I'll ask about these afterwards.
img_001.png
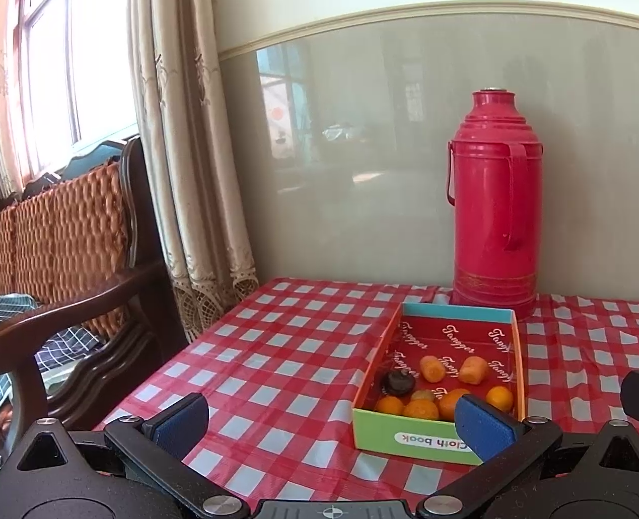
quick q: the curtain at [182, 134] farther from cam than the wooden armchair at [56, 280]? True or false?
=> false
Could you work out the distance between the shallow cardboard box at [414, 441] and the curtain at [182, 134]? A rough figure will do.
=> 71 centimeters
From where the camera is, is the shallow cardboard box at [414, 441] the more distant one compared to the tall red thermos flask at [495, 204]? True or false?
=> false
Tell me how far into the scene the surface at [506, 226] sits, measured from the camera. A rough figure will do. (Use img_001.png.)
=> 50 centimeters
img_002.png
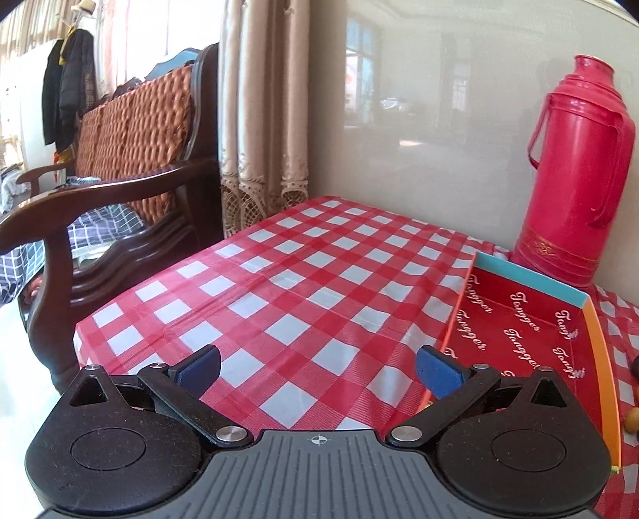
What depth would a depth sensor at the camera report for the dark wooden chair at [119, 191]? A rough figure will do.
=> 49 centimeters
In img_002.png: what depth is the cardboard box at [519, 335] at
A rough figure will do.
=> 28 centimeters
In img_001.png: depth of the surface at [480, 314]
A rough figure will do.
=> 49 centimeters
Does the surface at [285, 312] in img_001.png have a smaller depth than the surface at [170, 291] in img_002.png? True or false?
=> false
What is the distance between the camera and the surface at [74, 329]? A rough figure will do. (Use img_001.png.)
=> 94 centimeters
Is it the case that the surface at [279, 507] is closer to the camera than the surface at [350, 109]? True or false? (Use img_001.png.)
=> true
